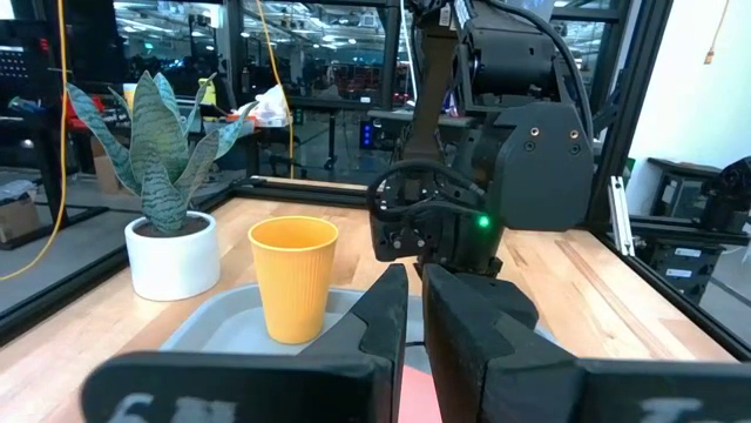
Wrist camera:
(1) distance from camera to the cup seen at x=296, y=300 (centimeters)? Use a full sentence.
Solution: From the lens, the cup seen at x=296, y=300 is about 34.5 centimeters away.
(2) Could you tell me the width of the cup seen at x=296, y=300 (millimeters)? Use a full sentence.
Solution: The cup seen at x=296, y=300 is approximately 63 millimeters in width.
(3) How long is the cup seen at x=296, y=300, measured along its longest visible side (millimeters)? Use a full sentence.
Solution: The real-world length of the cup seen at x=296, y=300 comes to approximately 122 millimeters.
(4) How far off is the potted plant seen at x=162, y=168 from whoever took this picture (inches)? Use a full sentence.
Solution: In this image, the depth of the potted plant seen at x=162, y=168 is roughly 15.4 inches.
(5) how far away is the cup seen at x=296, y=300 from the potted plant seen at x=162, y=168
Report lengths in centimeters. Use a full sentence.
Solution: The potted plant seen at x=162, y=168 and the cup seen at x=296, y=300 are 20.0 centimeters apart.
